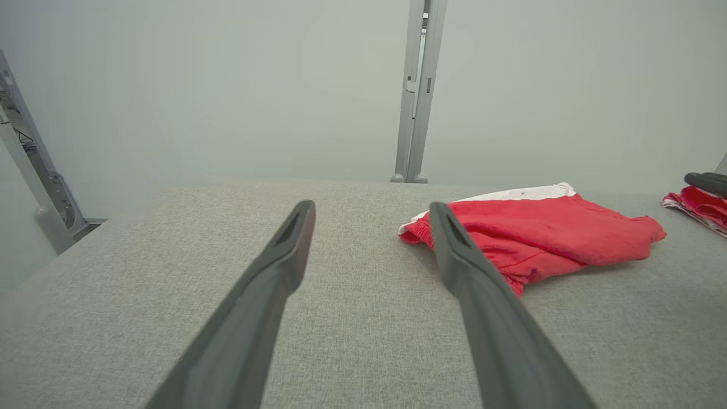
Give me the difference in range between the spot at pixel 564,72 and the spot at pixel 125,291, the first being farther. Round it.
0.41 m

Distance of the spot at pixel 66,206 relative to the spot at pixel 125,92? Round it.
0.44 m

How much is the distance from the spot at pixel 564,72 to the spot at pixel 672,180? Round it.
0.55 m

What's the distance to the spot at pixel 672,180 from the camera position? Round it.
0.81 m

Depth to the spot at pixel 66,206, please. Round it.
0.80 m

